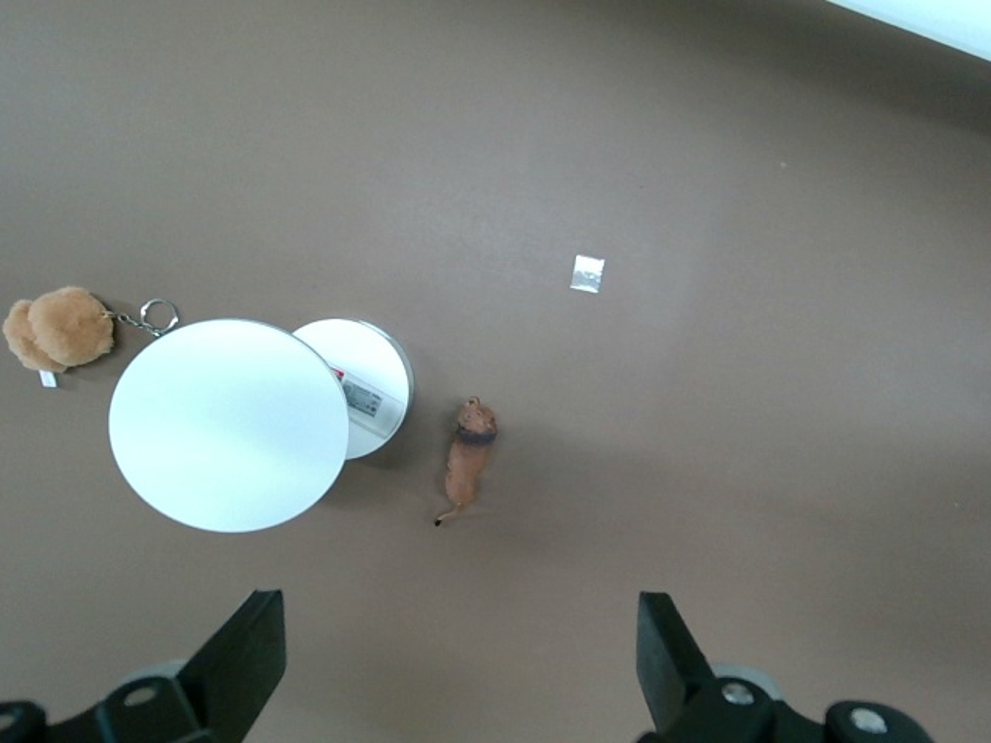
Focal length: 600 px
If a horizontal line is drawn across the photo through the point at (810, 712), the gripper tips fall above it.
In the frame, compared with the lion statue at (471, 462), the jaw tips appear lower.
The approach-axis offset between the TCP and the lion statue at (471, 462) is 14 inches.
